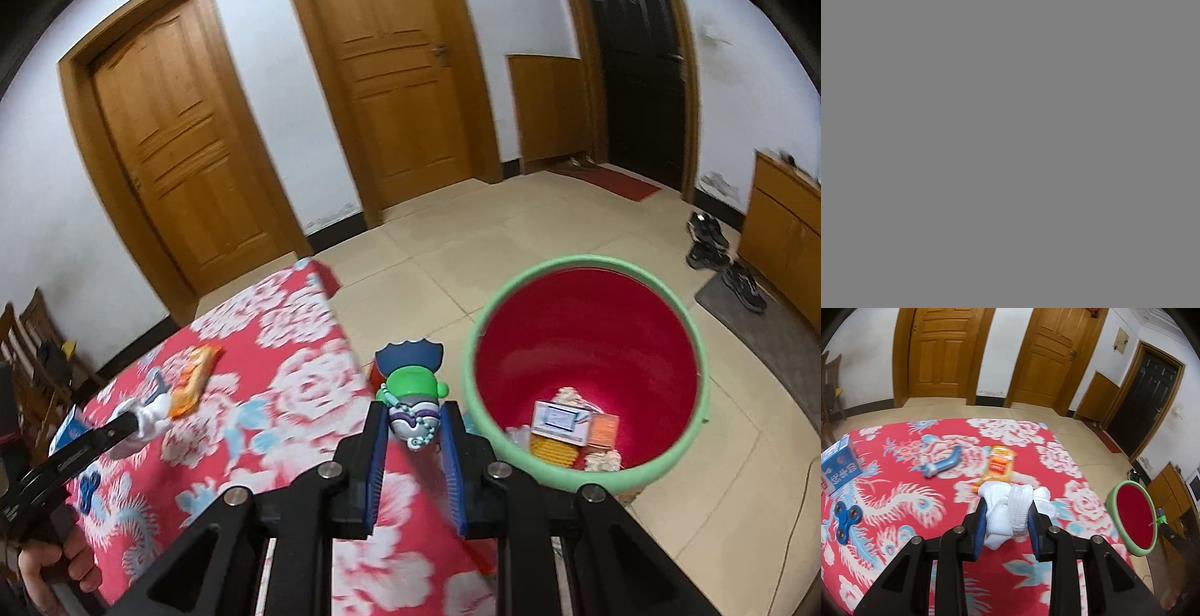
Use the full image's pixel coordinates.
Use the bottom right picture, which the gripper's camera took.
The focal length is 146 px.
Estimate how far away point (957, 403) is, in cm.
151.3
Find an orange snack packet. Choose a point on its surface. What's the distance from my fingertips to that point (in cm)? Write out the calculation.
Where the fingertips would meet: pixel (1008, 503), depth ~ 13.1 cm
Orange snack packet: pixel (1000, 464), depth ~ 22.1 cm
Ahead = object depth - fingertip depth = 22.1 - 13.1 = 9.0 cm
Right of the fingertips ~ -1.3 cm
Down from the fingertips ~ -3.5 cm
Distance = sqrt(ahead**2 + right**2 + down**2) = sqrt(9.0**2 + (-1.3)**2 + (-3.5)**2) = 9.7 cm
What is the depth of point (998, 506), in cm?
10.5
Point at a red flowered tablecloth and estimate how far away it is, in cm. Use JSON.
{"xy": [892, 474], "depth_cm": 17.9}
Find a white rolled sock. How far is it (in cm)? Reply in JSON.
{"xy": [1010, 512], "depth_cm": 10.4}
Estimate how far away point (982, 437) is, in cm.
29.1
